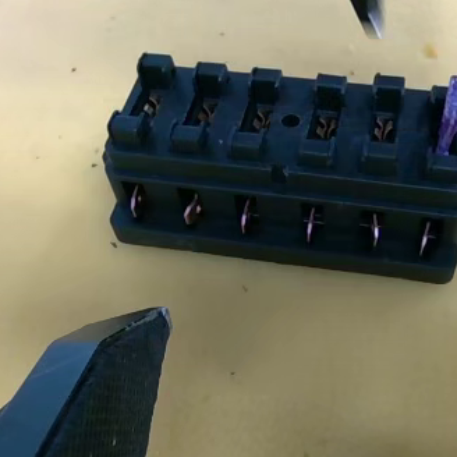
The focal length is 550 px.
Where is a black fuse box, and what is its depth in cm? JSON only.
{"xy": [289, 172], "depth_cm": 12.9}
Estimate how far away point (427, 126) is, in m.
0.14
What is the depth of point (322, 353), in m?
0.13
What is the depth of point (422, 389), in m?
0.12
